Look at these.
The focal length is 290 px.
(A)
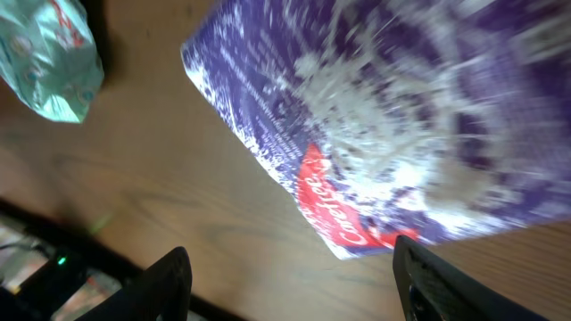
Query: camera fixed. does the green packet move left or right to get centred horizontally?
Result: Right.
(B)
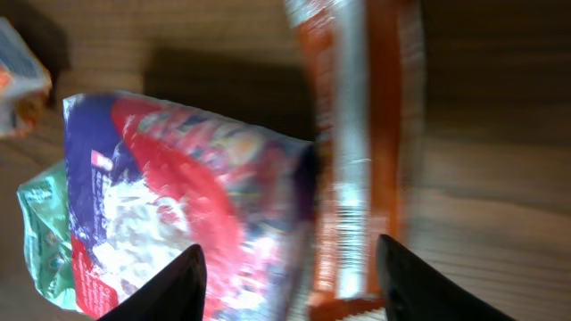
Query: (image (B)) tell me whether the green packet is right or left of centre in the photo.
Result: Left.
